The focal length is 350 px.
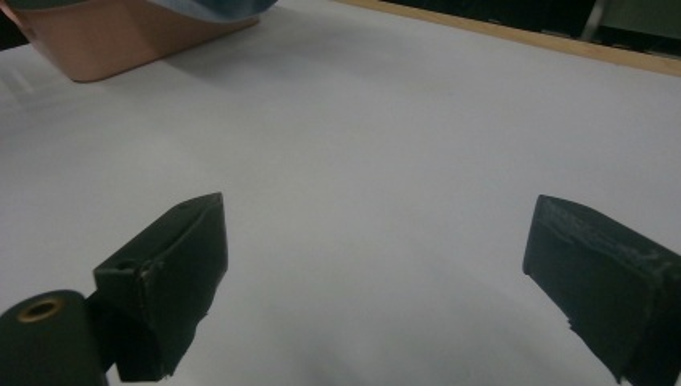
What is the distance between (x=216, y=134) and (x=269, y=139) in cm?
4.7

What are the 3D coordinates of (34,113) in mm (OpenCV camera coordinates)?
(-288, -76, 327)

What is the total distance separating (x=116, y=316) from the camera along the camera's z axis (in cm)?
6.1

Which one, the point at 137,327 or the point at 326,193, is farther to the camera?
the point at 326,193

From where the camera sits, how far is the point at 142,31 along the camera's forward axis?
367mm

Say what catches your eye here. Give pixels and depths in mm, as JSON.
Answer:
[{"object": "tub", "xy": [121, 36], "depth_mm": 355}]

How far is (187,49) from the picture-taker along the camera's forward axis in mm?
414

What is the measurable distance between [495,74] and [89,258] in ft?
1.187

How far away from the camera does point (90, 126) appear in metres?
0.306

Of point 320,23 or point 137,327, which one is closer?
point 137,327

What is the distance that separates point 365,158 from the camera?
256mm

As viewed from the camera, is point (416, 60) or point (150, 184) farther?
point (416, 60)

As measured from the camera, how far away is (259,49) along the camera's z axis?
0.409 metres

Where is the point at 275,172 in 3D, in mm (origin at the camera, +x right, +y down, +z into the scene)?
(-45, -15, 249)

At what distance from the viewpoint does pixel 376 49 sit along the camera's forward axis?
0.393m

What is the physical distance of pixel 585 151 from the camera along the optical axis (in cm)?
24.9

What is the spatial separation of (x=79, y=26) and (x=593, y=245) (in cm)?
42.8

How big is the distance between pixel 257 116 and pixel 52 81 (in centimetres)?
25.5
